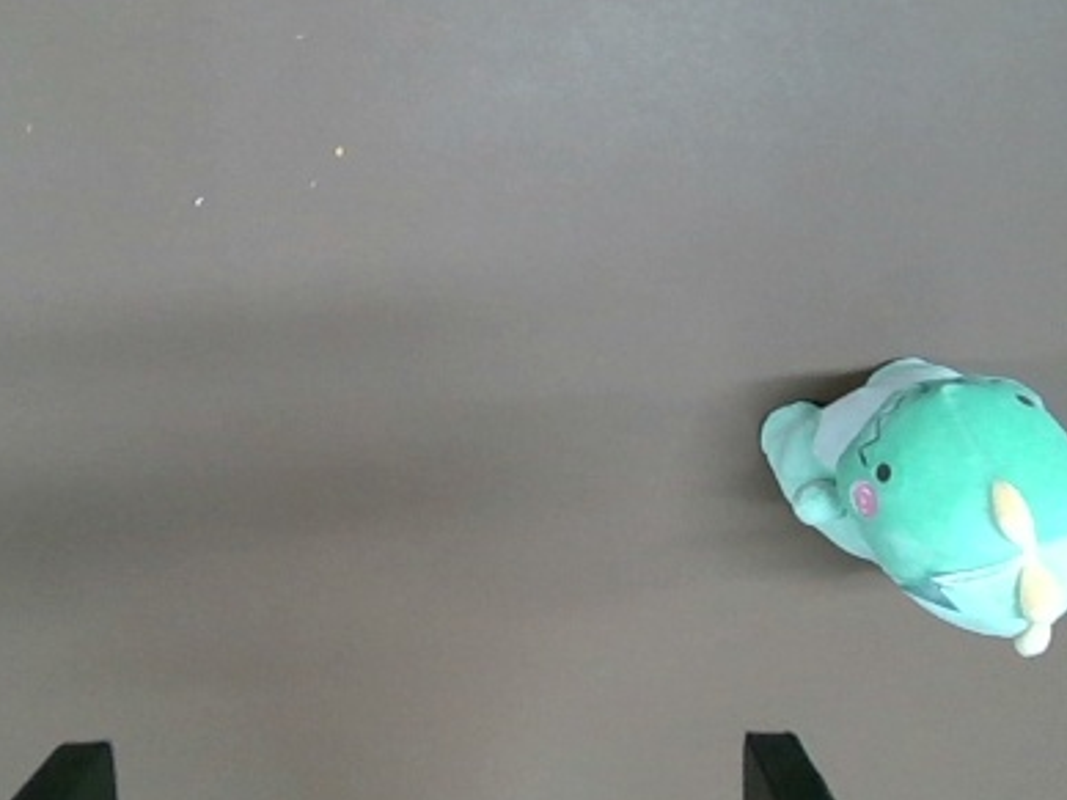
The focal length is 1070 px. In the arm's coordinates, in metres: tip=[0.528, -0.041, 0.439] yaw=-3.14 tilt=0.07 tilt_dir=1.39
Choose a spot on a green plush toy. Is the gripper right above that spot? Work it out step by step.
Green plush toy: at (939, 474)
Going straight down, the gripper lands at: (484, 331)
Error right in the image ~ 0.189 m
Error up in the image ~ -0.034 m
Image right, in the arm's axes = (cos(yaw), sin(yaw)) = (cos(-3.14), sin(-3.14)) = (-1.000, -0.002)
Image up, in the arm's axes = (-sin(yaw), cos(yaw)) = (0.002, -1.000)
Move = error right * image right + error up * image up = 0.189 * (-1.000, -0.002) + (-0.034) * (0.002, -1.000) = (-0.189, 0.034) m
Goal = tip + move = (0.528, -0.041) + (-0.189, 0.034) = (0.339, -0.007) m
Length of the move = sqrt((-0.189)**2 + 0.034**2) = 0.192 m
Lined up (within 0.02 m)? 0.192 >= 0.02, so no
